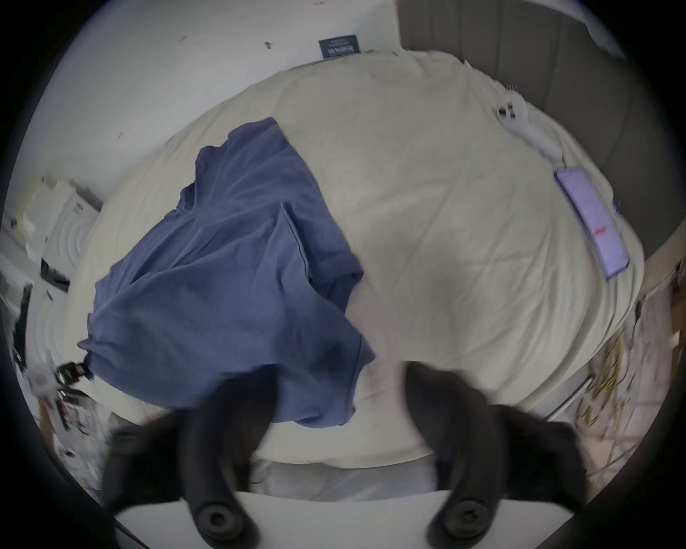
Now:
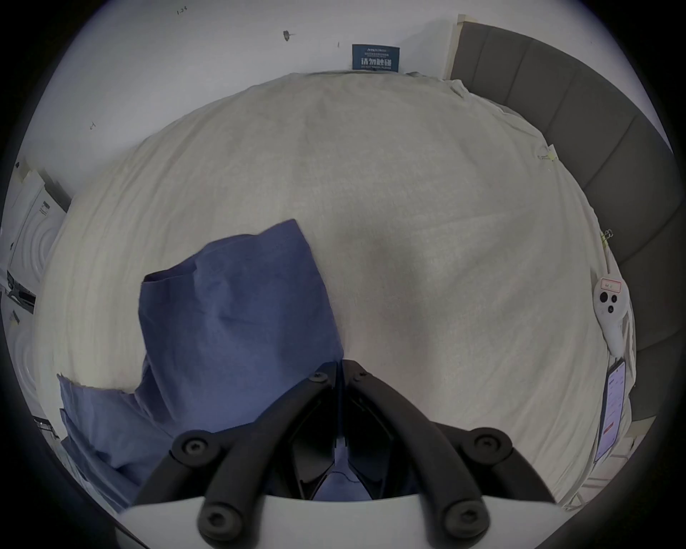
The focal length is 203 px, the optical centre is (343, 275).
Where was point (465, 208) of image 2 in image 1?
[359, 96]
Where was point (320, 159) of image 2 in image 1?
[288, 101]
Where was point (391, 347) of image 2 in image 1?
[307, 137]
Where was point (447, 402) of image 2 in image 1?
[335, 148]
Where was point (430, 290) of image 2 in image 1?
[329, 119]
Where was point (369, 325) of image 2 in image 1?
[298, 134]
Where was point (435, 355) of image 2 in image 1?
[328, 135]
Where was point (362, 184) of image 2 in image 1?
[306, 103]
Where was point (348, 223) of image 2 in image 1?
[295, 114]
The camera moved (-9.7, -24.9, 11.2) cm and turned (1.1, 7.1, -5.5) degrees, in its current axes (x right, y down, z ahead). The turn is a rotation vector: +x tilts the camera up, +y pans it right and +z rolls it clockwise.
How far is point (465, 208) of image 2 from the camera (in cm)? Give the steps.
Same point in image 1: (359, 96)
Lens distortion: too large to triangulate
Estimated depth: about 17.3 cm
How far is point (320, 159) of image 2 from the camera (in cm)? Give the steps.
Same point in image 1: (288, 101)
Lens distortion: too large to triangulate
Estimated depth: about 20.6 cm
